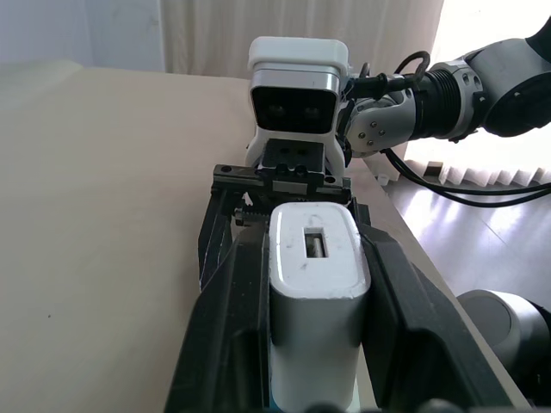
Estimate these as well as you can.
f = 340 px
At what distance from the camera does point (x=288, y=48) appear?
15.6 centimeters
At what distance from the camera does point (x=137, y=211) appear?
26.0 centimeters
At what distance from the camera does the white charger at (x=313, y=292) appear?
7.1 centimeters
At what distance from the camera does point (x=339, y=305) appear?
7.0 centimeters
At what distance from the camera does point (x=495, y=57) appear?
27.7 centimeters
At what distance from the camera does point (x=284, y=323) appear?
7.5 centimeters
